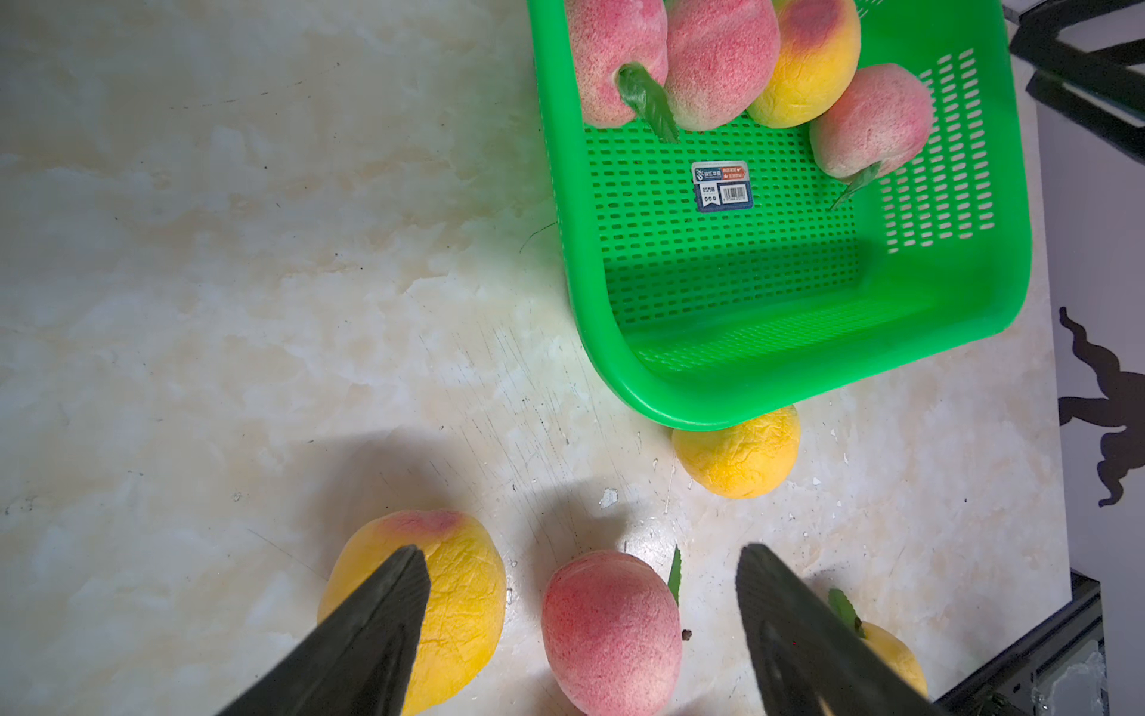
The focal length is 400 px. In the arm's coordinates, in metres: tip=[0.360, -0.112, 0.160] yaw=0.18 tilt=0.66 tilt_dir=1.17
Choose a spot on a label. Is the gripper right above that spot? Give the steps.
Label: at (721, 180)
Going straight down, the gripper lands at: (476, 458)
Offset right in the image ≈ 0.173 m
Offset up in the image ≈ 0.178 m
Image right, in the arm's axes = (cos(yaw), sin(yaw)) = (cos(0.18), sin(0.18)) = (0.984, 0.179)
Image up, in the arm's axes = (-sin(yaw), cos(yaw)) = (-0.179, 0.984)
Move = offset right · image right + offset up · image up = 0.173 · (0.984, 0.179) + 0.178 · (-0.179, 0.984) = (0.138, 0.206) m
Target = tip + move = (0.360, -0.112) + (0.138, 0.206) = (0.498, 0.094) m
Distance to move = √(0.138² + 0.206²) = 0.248 m
Lined up (within 0.02 m)? 0.248 ≥ 0.02, so no
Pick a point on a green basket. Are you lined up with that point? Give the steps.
Green basket: at (737, 311)
Going straight down, the gripper lands at: (476, 458)
Offset right in the image ≈ 0.188 m
Offset up in the image ≈ 0.088 m
Image right, in the arm's axes = (cos(yaw), sin(yaw)) = (cos(0.18), sin(0.18)) = (0.984, 0.179)
Image up, in the arm's axes = (-sin(yaw), cos(yaw)) = (-0.179, 0.984)
Move = offset right · image right + offset up · image up = 0.188 · (0.984, 0.179) + 0.088 · (-0.179, 0.984) = (0.169, 0.120) m
Target = tip + move = (0.360, -0.112) + (0.169, 0.120) = (0.529, 0.008) m
Distance to move = √(0.169² + 0.120²) = 0.207 m
Lined up (within 0.02 m)? 0.207 ≥ 0.02, so no
